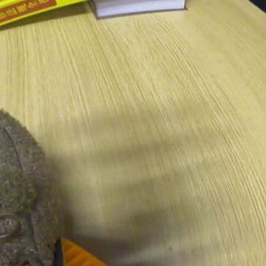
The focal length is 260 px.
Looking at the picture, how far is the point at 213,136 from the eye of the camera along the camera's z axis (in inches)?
10.65

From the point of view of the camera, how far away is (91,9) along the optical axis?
38.9 centimetres

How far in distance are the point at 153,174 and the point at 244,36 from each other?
30.3 centimetres

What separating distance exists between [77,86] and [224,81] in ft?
0.602

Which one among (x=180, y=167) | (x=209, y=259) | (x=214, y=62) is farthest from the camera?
(x=214, y=62)

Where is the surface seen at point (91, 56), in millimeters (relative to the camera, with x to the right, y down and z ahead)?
(-50, -115, 331)

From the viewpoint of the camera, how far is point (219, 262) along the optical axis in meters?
0.199

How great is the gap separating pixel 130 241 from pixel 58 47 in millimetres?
293

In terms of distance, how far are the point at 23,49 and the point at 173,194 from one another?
0.297 m

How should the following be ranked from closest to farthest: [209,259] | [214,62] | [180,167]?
1. [209,259]
2. [180,167]
3. [214,62]

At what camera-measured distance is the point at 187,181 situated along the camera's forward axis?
0.242 meters

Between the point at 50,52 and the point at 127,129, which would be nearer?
the point at 127,129

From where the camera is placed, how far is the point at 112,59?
32.8 cm

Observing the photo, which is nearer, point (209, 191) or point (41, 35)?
point (209, 191)

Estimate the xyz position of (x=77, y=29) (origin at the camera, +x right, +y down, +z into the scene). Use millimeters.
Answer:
(-74, -179, 365)

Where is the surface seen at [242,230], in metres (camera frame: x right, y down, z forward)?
(0.109, 0.098, 0.216)

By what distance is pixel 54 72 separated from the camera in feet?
1.029

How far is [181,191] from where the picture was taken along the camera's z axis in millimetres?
236

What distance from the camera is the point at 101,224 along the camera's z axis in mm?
214

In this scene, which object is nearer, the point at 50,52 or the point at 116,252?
the point at 116,252

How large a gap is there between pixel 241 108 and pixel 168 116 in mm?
93

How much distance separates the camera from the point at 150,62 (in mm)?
326

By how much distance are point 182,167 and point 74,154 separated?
105 mm
